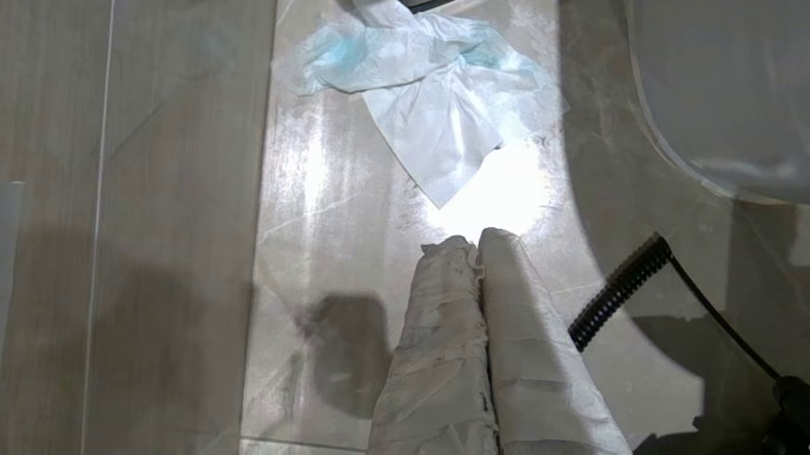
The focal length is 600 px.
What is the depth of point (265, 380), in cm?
59.4
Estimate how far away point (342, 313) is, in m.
0.594
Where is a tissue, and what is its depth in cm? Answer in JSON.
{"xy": [458, 93], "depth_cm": 58.0}
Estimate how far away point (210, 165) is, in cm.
46.5
